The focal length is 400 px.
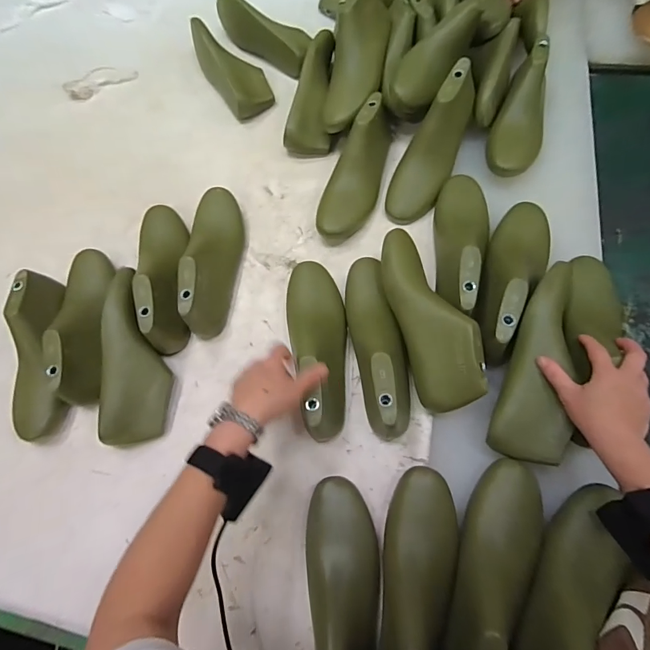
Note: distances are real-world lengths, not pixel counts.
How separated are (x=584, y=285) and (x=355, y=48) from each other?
52.9cm

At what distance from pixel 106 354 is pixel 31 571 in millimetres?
315

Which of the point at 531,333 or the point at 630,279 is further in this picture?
the point at 630,279

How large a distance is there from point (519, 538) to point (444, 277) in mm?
341

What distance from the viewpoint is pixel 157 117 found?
0.811m

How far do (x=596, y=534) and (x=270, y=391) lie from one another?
39.8 centimetres

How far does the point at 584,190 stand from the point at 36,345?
0.890 m

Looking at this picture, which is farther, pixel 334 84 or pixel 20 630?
pixel 334 84

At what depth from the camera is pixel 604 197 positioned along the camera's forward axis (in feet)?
2.134

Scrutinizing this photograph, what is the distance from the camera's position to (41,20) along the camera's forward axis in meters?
1.001

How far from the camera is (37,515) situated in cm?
57.5

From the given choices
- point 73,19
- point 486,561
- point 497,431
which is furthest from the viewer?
point 73,19

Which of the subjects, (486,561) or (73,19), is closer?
(486,561)

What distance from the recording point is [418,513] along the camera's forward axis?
0.468 m

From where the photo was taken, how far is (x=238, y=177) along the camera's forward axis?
735 mm

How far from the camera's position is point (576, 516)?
45.9cm

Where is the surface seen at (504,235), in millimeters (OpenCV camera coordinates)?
(263, -131, 580)

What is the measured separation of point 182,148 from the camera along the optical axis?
0.781 metres

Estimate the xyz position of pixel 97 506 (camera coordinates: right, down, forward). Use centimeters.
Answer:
(-33.0, 26.3, 57.6)

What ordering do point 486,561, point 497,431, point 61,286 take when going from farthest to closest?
point 61,286, point 497,431, point 486,561

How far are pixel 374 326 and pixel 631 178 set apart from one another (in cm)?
52.9

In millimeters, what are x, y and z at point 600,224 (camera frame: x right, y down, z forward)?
(432, -157, 623)

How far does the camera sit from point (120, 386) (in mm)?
558
